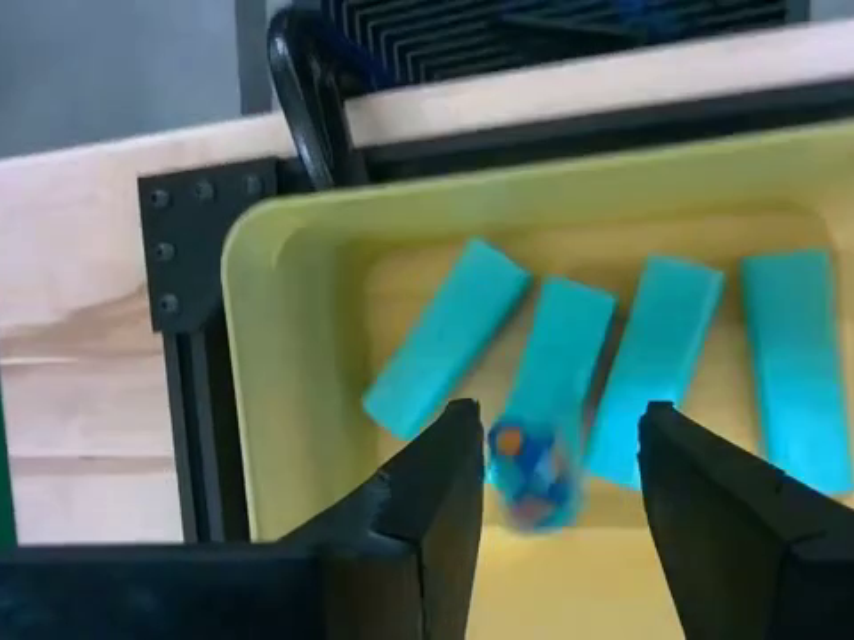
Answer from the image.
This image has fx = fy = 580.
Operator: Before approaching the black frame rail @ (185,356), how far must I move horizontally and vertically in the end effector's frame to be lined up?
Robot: 0.137 m to the left, 0.032 m down
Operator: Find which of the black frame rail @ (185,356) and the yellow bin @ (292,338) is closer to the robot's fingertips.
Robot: the yellow bin
